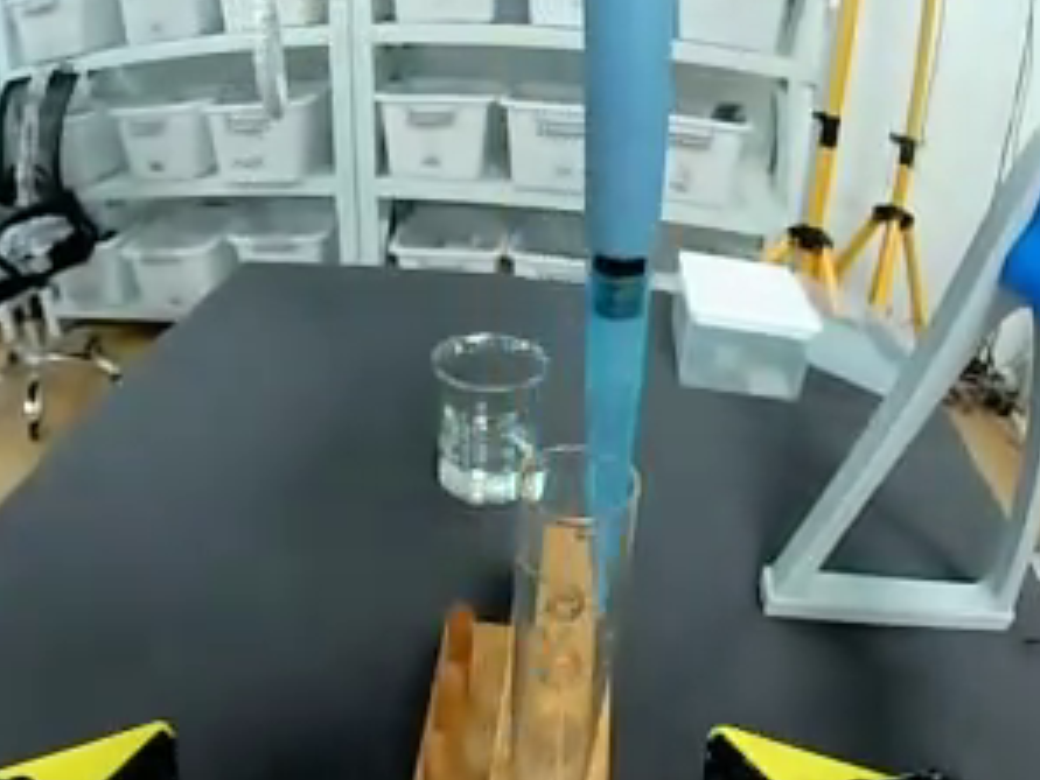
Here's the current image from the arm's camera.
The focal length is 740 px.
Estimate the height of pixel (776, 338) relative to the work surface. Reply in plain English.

Its height is 5.1 cm.

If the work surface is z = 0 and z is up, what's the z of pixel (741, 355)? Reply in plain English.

It's 3.1 cm up.

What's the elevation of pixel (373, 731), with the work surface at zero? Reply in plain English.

Its height is 0.0 cm.

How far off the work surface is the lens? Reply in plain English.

The camera is at 27.9 cm.

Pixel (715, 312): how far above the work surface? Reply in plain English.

It's 6.2 cm up.

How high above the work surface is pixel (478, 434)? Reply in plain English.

Its height is 4.9 cm.

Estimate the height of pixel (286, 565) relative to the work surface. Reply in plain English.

It's 0.0 cm up.

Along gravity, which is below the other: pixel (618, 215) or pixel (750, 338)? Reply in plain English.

It's pixel (750, 338).

